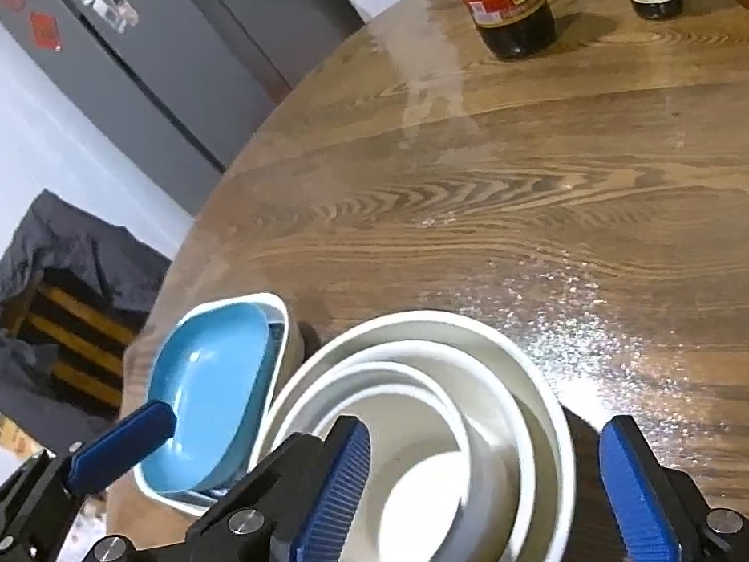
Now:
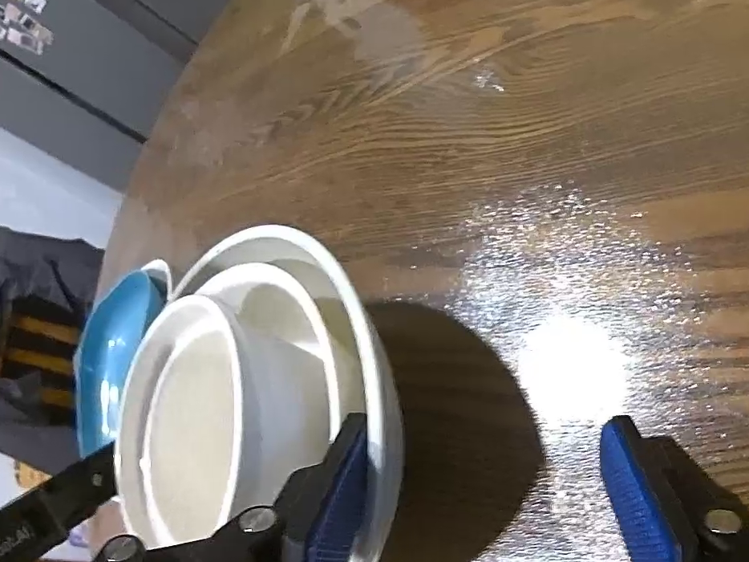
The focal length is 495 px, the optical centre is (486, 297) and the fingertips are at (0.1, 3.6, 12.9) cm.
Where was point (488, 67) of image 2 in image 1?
[618, 207]
